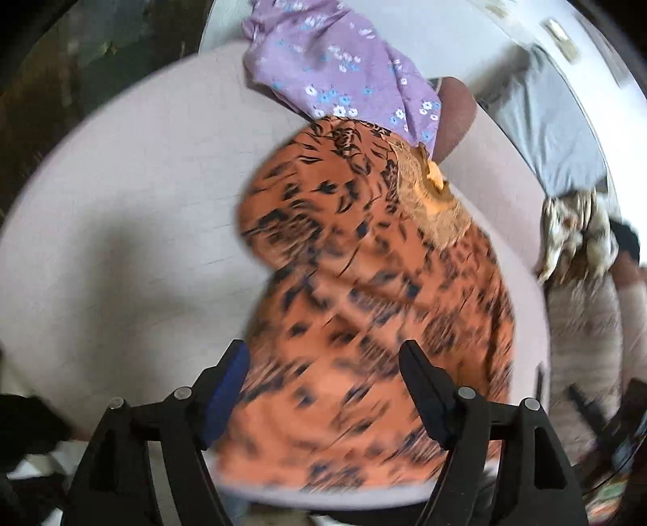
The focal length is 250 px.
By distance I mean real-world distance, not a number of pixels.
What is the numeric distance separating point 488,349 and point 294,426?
0.366m

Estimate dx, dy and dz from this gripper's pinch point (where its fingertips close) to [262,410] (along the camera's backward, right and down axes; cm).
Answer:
(-4.2, -4.8, 7.3)

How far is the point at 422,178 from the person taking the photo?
0.388 meters

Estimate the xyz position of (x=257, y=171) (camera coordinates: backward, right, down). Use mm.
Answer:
(-266, -77, -122)

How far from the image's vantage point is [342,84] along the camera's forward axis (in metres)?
0.328

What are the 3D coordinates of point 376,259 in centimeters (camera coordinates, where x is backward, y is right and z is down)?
(-27.3, 5.9, -1.7)

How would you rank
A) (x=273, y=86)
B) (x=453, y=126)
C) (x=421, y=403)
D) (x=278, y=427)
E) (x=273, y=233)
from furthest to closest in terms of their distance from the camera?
1. (x=453, y=126)
2. (x=273, y=86)
3. (x=273, y=233)
4. (x=278, y=427)
5. (x=421, y=403)

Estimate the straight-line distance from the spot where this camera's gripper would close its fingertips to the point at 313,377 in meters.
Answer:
0.089

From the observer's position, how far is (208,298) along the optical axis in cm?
19.6

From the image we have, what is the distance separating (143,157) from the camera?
0.194 metres

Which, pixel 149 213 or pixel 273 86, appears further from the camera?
pixel 273 86

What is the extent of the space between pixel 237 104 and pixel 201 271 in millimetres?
256

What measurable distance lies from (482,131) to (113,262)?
0.749 m

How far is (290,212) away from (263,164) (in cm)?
8.3

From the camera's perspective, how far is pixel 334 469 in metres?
0.180

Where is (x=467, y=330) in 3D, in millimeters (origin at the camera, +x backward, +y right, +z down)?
(-334, 224, 86)

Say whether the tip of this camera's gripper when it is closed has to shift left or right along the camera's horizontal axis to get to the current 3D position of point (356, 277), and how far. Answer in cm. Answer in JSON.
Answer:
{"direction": "right", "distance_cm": 3.4}

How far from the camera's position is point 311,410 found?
0.622ft

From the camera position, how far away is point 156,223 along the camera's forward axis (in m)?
0.187

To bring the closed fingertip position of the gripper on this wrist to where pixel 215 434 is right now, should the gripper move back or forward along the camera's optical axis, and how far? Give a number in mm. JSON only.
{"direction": "back", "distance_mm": 60}

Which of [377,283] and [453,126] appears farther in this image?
[453,126]

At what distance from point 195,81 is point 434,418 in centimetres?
46.7

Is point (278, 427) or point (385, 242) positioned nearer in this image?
point (278, 427)

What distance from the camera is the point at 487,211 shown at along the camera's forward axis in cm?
58.5

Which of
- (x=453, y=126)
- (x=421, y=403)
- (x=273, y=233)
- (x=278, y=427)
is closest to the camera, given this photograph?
(x=421, y=403)

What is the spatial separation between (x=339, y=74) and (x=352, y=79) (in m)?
0.024

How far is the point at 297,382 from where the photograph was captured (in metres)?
0.194
